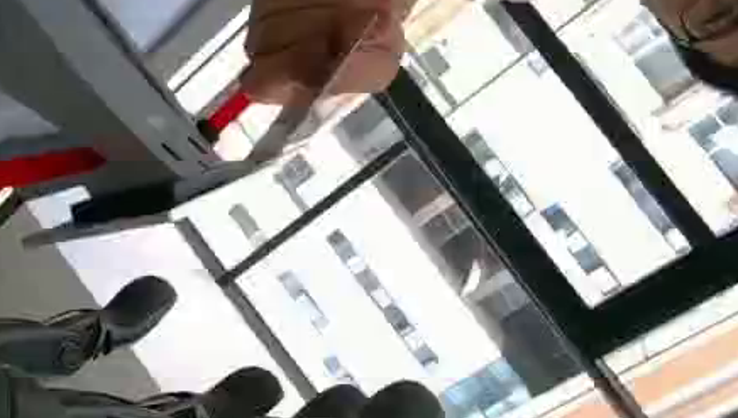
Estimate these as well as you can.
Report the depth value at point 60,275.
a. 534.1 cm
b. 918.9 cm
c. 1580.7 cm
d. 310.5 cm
d. 310.5 cm

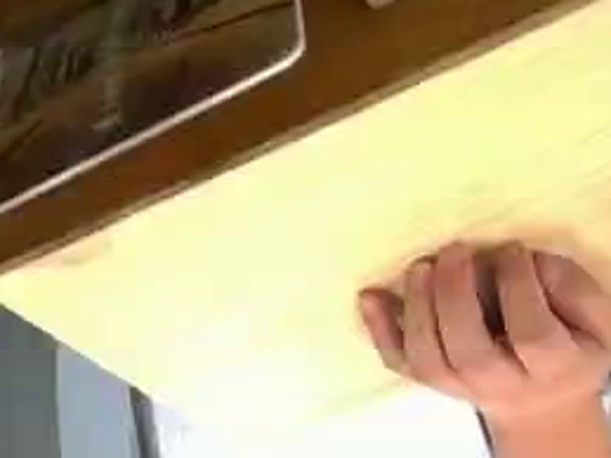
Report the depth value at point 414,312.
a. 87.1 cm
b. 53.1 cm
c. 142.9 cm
b. 53.1 cm

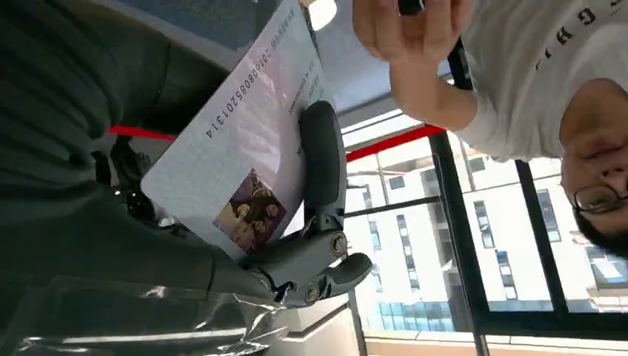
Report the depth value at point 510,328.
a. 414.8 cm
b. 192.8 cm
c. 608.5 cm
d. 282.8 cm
d. 282.8 cm

